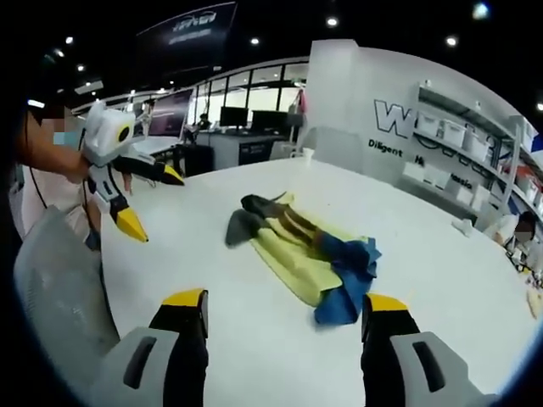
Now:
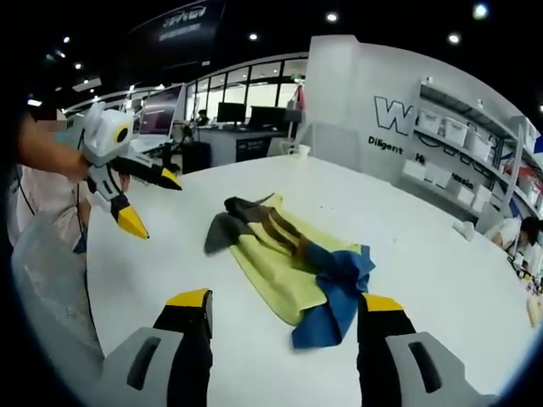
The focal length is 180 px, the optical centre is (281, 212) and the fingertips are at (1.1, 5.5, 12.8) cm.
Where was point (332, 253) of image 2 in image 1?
[345, 242]
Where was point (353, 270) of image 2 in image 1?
[363, 258]
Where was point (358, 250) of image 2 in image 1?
[366, 241]
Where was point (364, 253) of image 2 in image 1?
[371, 244]
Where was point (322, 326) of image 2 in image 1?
[340, 306]
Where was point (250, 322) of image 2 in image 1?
[274, 305]
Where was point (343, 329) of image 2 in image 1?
[358, 308]
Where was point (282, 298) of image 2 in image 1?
[302, 283]
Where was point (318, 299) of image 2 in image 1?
[335, 282]
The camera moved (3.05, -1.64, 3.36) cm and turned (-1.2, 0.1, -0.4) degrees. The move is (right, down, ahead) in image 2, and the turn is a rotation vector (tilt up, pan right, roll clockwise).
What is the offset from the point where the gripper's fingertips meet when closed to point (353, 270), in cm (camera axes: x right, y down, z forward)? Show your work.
In image 1: (363, 258)
Lens distortion: too large to triangulate
Depth by eye ≈ 23.4 cm
Right of the camera ≈ 10.3 cm
Down from the camera ≈ 8.4 cm
Offset = (right, down, depth) - fingertips = (10.3, 8.4, 23.4) - (1.1, 5.5, 12.8) = (9.2, 2.9, 10.6) cm
Would the fingertips close on that exact spot? no
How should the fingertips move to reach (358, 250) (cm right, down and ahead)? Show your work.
In image 1: (366, 241)
Lens distortion: small
Without the rotation = (366, 241) rotated by (1.2, -0.1, 0.4) degrees = (365, 238)
Parallax in y = 238 - 250 = -12 px
Pixels from centre = 238 - 212 = 26 px
Depth = (focal length · move down - pixels from centre · move ahead) / parallax = (180 · (-1.64) - 26 · 3.36) / (-12) = (-295.2 - 87.36) / (-12) = -382.56 / (-12) = 31.9 cm
Right of the camera ≈ 14.8 cm
Down from the camera ≈ 7.4 cm
Offset = (right, down, depth) - fingertips = (14.8, 7.4, 31.9) - (1.1, 5.5, 12.8) = (13.7, 1.9, 19.1) cm
Would the fingertips close on that exact spot? no
